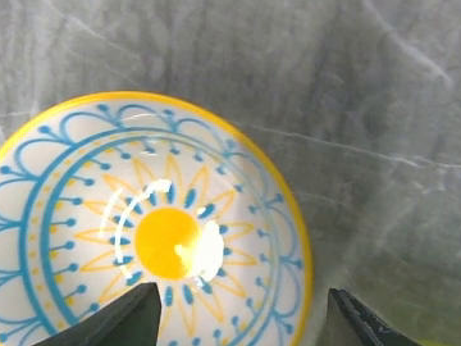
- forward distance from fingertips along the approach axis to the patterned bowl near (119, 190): 64 mm
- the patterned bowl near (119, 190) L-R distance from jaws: left 53 mm
